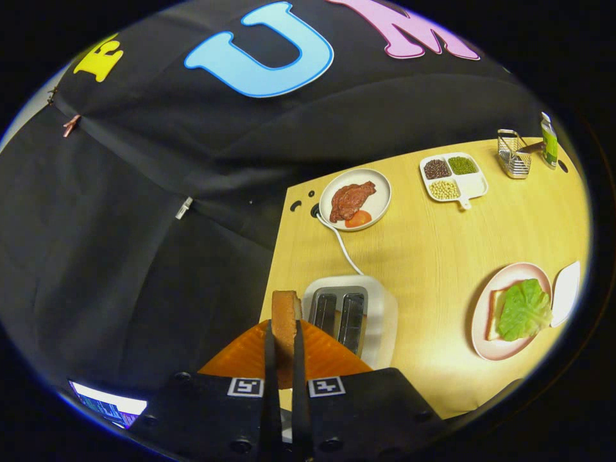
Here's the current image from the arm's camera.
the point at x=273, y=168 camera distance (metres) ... 0.716
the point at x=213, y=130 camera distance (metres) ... 0.544
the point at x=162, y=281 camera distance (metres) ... 0.589
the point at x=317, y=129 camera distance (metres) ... 0.548
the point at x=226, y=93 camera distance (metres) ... 0.420
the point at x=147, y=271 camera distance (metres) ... 0.555
